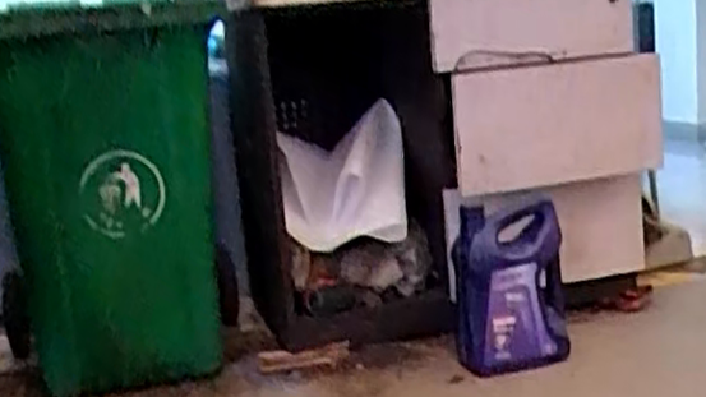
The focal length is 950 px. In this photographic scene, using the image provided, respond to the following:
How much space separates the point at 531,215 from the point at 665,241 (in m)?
0.76

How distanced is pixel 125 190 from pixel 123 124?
128 millimetres

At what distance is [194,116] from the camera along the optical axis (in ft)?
5.61

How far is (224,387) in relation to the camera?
1931mm

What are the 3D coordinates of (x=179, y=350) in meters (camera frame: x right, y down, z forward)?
(-0.318, 0.279, 1.746)

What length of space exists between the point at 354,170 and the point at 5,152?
66.3cm

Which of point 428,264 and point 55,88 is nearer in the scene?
point 55,88

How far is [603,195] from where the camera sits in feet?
6.61

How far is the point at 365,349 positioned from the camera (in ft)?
6.81

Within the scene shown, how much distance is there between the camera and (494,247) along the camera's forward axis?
5.901 ft

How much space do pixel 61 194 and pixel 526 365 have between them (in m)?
0.94

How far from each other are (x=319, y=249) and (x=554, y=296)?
508 mm

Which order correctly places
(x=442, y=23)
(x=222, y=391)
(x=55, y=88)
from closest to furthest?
1. (x=55, y=88)
2. (x=442, y=23)
3. (x=222, y=391)

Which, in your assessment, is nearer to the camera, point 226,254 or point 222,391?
point 222,391

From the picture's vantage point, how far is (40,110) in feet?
5.20

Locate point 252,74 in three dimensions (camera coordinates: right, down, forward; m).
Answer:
(-0.199, -0.245, 1.875)

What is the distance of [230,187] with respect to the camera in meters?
2.08

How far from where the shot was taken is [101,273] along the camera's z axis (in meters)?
1.70

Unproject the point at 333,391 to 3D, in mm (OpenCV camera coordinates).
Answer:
(-38, 380, 1875)

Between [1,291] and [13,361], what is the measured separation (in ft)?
0.52

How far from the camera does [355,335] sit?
208.7 centimetres

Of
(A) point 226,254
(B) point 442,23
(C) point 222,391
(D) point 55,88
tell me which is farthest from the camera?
(A) point 226,254

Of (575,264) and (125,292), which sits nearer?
(125,292)
